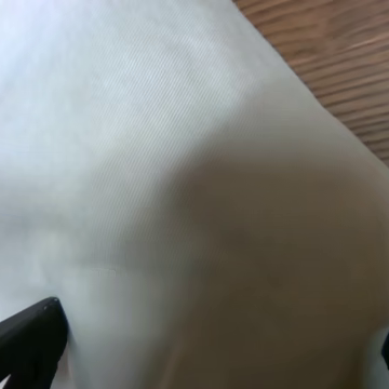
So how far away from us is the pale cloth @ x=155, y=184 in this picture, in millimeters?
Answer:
It's about 122 millimeters away.
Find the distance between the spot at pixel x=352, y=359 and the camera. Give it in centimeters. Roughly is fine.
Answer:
About 10 centimeters.
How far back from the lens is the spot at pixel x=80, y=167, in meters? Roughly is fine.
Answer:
It's 0.14 meters away.
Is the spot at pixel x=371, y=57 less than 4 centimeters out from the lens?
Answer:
Nope
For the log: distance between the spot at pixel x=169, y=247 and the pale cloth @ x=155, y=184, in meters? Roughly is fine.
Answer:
It's about 0.02 meters.
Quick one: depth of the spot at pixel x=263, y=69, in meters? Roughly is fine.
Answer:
Depth: 0.12 meters.
